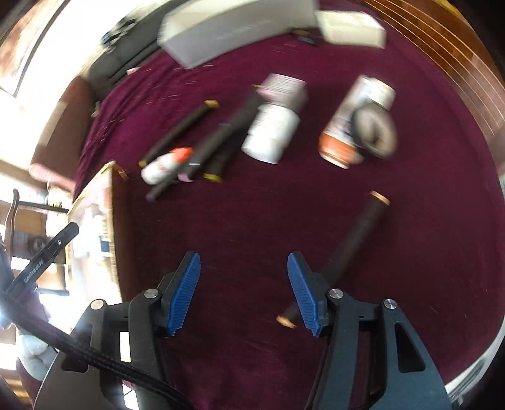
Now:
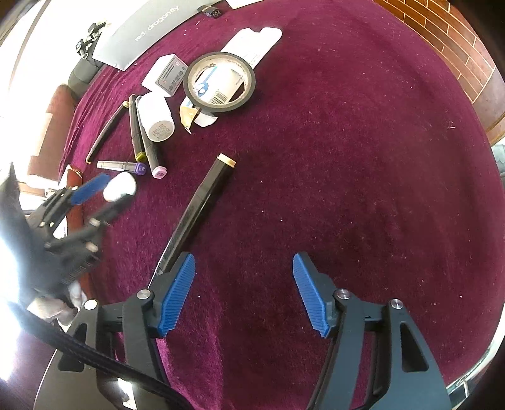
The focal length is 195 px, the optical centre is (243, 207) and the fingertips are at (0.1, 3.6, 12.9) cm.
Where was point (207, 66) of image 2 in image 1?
[369, 113]
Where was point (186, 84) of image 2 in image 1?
[355, 123]
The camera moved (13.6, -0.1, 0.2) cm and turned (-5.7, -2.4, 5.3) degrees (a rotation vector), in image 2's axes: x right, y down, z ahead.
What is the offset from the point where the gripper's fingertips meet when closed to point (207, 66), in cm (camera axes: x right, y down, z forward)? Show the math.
Same point in image 1: (369, 113)
Lens distortion: too large to triangulate
Estimated depth ≈ 11.9 cm
Right of the camera ≈ -2.8 cm
Down from the camera ≈ -10.8 cm
Offset = (right, down, depth) - fingertips = (-2.8, -10.8, 11.9) - (0.1, 3.6, 12.9) = (-2.9, -14.4, -1.0) cm
Between the fingers? no
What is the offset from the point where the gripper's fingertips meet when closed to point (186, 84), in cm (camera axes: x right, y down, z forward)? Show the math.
Same point in image 1: (355, 123)
Lens distortion: too large to triangulate
Estimated depth ≈ 11.9 cm
Right of the camera ≈ -4.2 cm
Down from the camera ≈ -9.1 cm
Offset = (right, down, depth) - fingertips = (-4.2, -9.1, 11.9) - (0.1, 3.6, 12.9) = (-4.3, -12.7, -1.0) cm
Between the fingers? no
